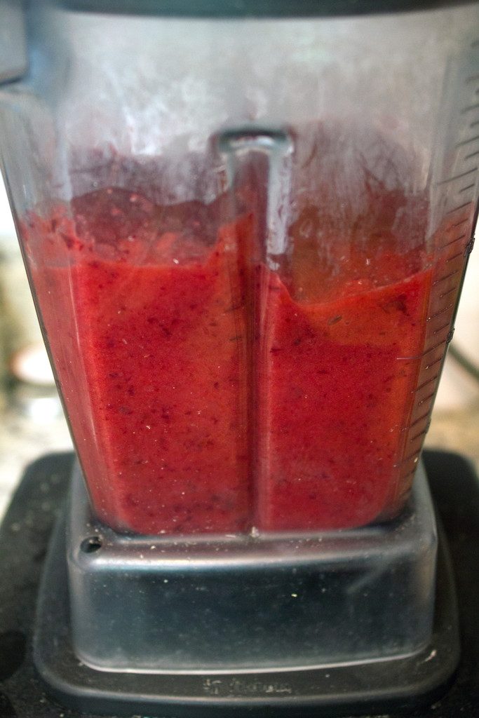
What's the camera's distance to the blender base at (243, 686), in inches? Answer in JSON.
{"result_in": 17.0}
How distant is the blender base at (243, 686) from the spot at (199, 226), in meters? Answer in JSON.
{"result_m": 0.173}
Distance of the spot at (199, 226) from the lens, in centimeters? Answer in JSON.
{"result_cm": 36.8}
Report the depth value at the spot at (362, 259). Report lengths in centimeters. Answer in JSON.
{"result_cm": 37.6}
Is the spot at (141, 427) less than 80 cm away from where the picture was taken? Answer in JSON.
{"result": true}
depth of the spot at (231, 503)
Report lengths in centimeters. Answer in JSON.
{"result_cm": 42.9}
